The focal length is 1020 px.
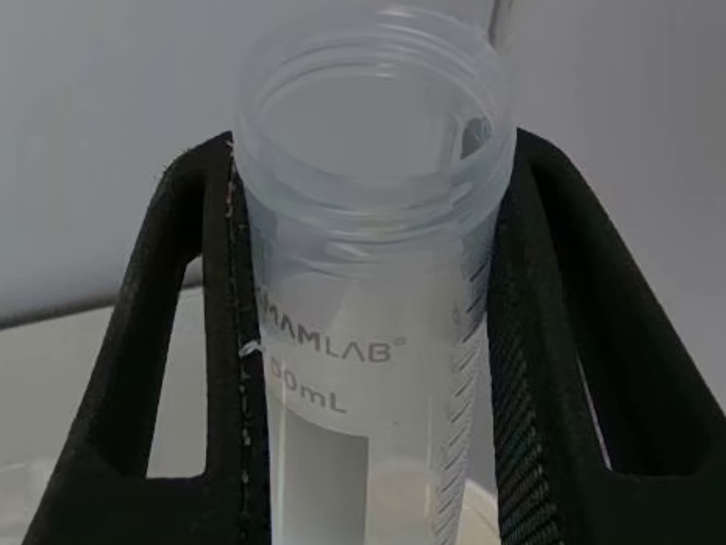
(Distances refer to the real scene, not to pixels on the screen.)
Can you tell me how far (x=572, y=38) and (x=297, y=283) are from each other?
21.5cm

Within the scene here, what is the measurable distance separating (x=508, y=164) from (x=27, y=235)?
295 millimetres

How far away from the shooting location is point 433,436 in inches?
6.97

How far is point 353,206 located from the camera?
142mm

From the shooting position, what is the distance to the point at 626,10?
30.1 cm

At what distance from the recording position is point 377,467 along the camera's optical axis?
0.177 meters

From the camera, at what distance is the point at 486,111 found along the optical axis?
15.5cm

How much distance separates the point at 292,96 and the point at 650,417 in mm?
73

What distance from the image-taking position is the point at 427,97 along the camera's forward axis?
162 millimetres

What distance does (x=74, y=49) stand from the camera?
33.3 cm

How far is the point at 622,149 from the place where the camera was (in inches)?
12.90

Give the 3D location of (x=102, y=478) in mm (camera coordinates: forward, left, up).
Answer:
(110, 29, -22)

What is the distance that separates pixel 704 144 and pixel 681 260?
1.62 inches

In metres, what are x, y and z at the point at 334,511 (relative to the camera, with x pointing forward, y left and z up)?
(0.184, 0.006, -0.042)

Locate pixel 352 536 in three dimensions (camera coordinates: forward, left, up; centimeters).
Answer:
(18.9, 0.3, -4.8)

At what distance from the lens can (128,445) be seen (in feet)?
0.392
